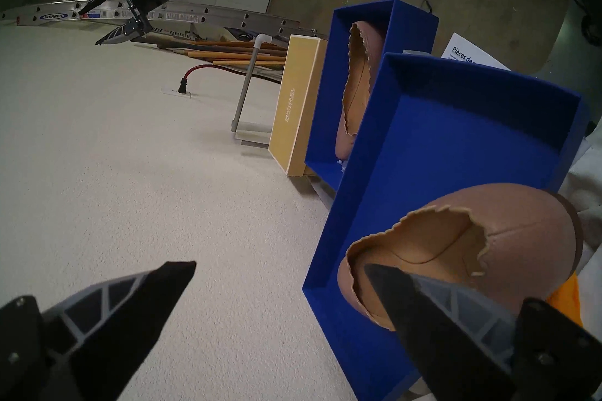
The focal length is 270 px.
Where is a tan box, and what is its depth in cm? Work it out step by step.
Pixel: (305, 51)
Endpoints: (284, 172), (307, 36)
Size in pixels = sqrt((307 - 284)^2 + (172 - 36)^2) = 138 px
Physical size ≈ 28.0 cm
Depth = focal length * physical size / size in pixels = 270 * 28.0 / 138 = 54.8 cm
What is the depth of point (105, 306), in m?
0.07
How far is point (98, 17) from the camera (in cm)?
154.8
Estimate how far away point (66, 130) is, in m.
0.57
